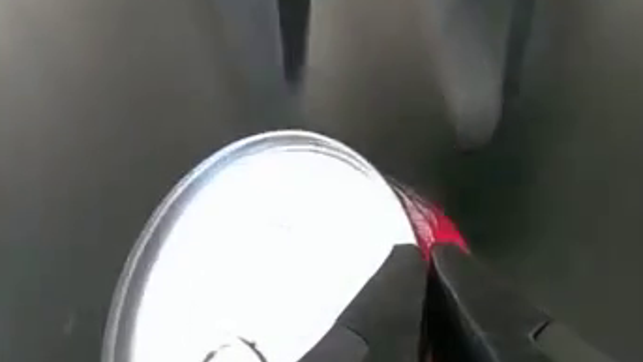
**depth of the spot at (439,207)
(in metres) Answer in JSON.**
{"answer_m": 0.193}

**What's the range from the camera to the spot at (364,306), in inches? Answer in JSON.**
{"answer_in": 3.1}

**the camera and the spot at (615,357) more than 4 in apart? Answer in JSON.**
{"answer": true}

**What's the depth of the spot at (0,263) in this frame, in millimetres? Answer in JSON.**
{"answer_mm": 207}

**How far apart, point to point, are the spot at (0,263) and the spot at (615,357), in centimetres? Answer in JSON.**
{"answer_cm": 19.1}

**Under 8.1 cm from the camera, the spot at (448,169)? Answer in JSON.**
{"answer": false}

